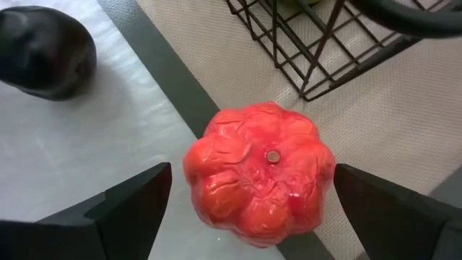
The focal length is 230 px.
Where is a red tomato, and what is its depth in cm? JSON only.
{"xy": [258, 165], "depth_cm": 10.4}
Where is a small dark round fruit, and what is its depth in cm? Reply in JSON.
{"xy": [47, 43], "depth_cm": 13.1}
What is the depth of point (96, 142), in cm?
16.5
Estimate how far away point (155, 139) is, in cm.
16.6
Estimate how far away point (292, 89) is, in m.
0.17
